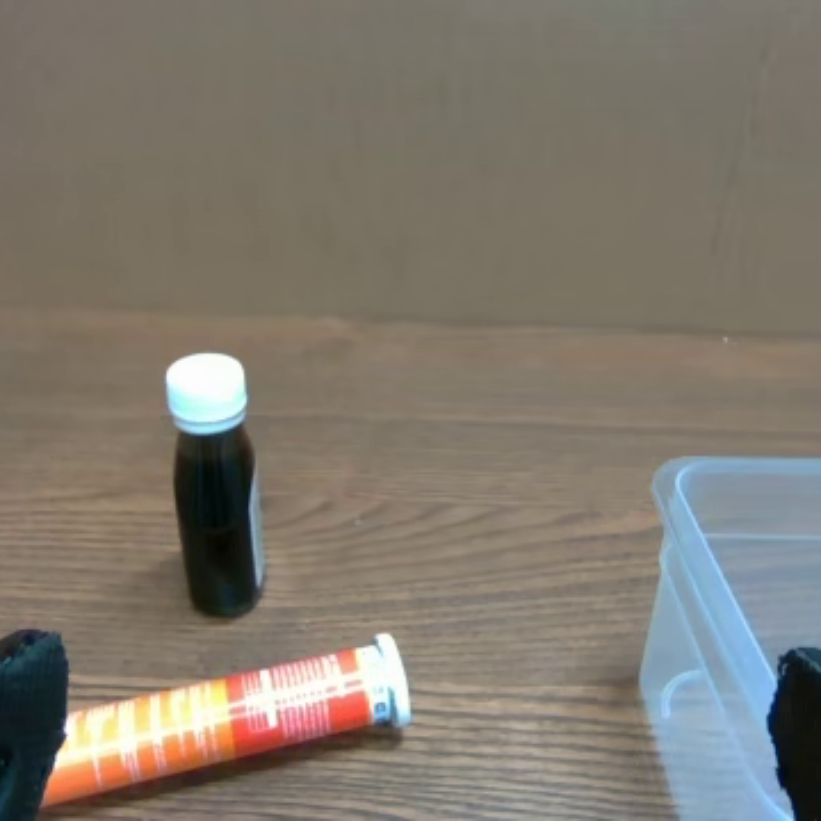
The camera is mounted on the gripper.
- Imagine arms parked at each side of the frame. Which arm, right or left, would need to stretch more to reach the orange tube?
- Right
- After a quarter turn clockwise of the image, which of the orange tube or the white cap at (204,375) lies closer to the right edge?
- The white cap
- If the picture were mirrored top-to-bottom, would the orange tube then sit nearer the top edge than the bottle at (215,470)?
- Yes
- Stitching this image onto the right end of a panorama, would the orange tube sit nearer the stitch line than the far edge?
- Yes
